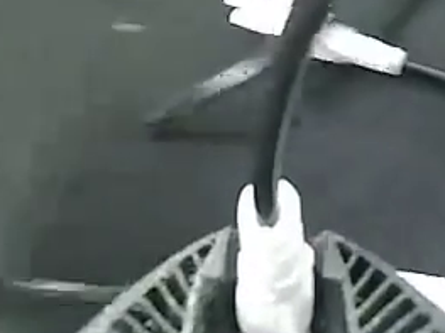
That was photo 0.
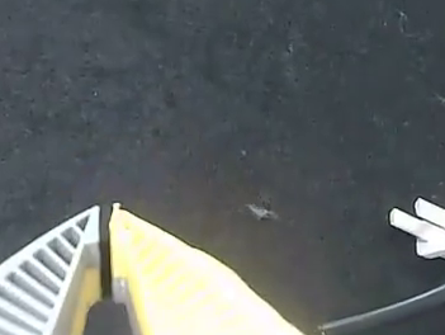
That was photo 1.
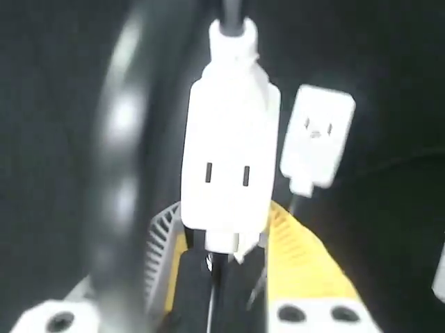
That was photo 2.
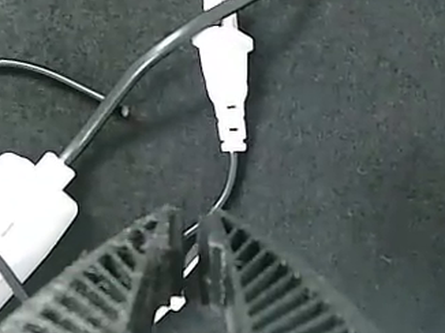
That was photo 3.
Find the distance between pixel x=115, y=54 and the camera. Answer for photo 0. 27.9 cm
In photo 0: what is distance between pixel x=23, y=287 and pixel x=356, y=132 11.5 cm
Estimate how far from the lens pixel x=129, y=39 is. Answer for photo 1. 21.6 cm
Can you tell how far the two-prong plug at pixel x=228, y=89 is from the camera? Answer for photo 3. 19.3 cm
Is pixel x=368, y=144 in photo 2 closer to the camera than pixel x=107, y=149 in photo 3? yes
